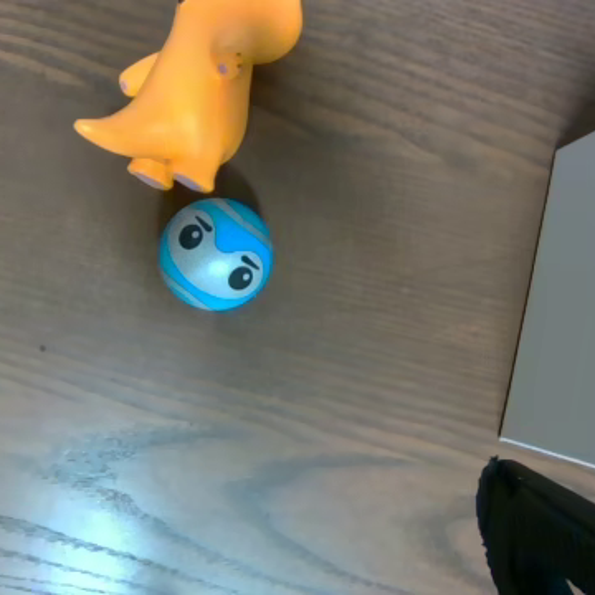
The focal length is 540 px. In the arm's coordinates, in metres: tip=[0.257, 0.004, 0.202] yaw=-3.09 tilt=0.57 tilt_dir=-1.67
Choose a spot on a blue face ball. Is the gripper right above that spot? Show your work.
Blue face ball: at (214, 253)
Spot straight below the gripper: (181, 397)
Error right in the picture ≈ 0.012 m
Error up in the picture ≈ 0.071 m
Picture right, in the arm's axes = (cos(yaw), sin(yaw)) = (cos(-3.09), sin(-3.09)) = (-0.999, -0.052)
Picture up, in the arm's axes = (-sin(yaw), cos(yaw)) = (0.052, -0.999)
Move = error right × picture right + error up × picture up = 0.012 × (-0.999, -0.052) + 0.071 × (0.052, -0.999) = (-0.008, -0.072) m
Target = tip + move = (0.257, 0.004) + (-0.008, -0.072) = (0.249, -0.068) m
Length of the move = √((-0.008)² + (-0.072)²) = 0.072 m
Lined up (within 0.02 m)? 0.072 ≥ 0.02, so no
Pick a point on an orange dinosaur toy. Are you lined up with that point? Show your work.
Orange dinosaur toy: at (177, 129)
Spot straight below the gripper: (181, 397)
Error right in the picture ≈ -0.006 m
Error up in the picture ≈ 0.132 m
Picture right, in the arm's axes = (cos(yaw), sin(yaw)) = (cos(-3.09), sin(-3.09)) = (-0.999, -0.052)
Picture up, in the arm's axes = (-sin(yaw), cos(yaw)) = (0.052, -0.999)
Move = error right × picture right + error up × picture up = -0.006 × (-0.999, -0.052) + 0.132 × (0.052, -0.999) = (0.013, -0.132) m
Target = tip + move = (0.257, 0.004) + (0.013, -0.132) = (0.270, -0.128) m
Length of the move = √(0.013² + (-0.132)²) = 0.133 m
Lined up (within 0.02 m)? 0.133 ≥ 0.02, so no
